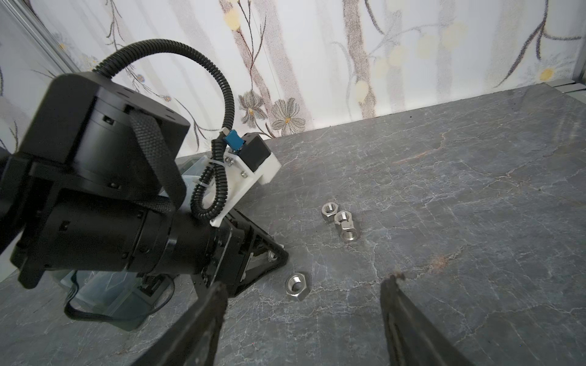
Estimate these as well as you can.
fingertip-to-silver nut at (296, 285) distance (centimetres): 16
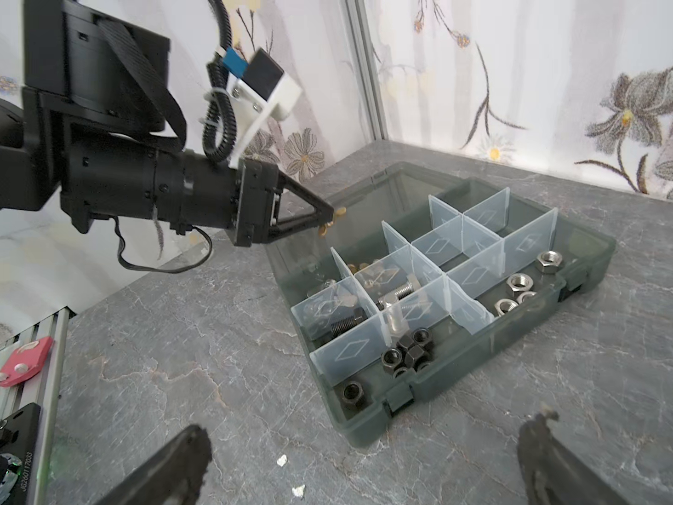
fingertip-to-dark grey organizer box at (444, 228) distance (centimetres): 30
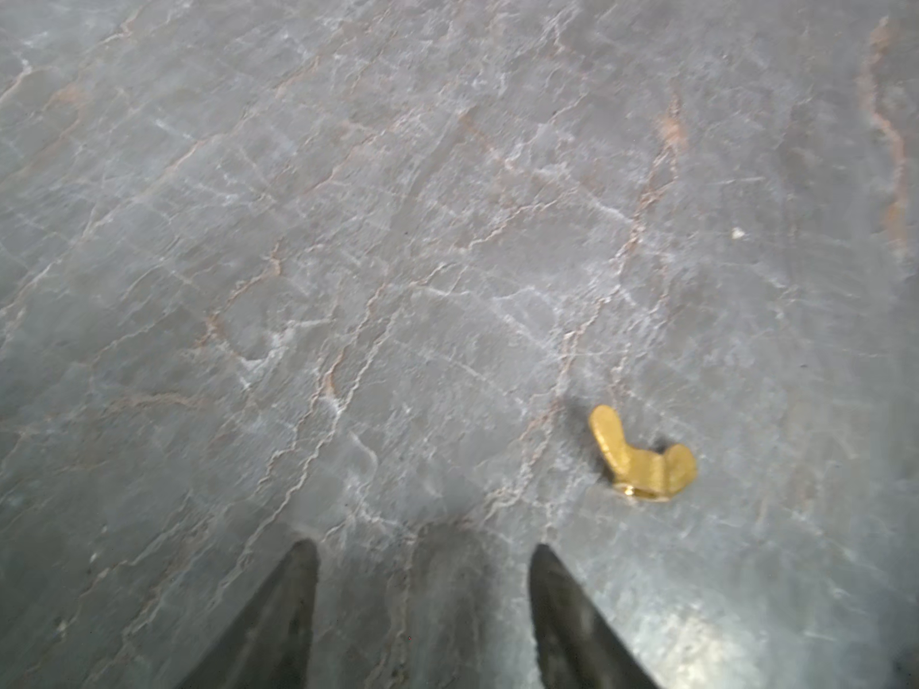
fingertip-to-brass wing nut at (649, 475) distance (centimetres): 7
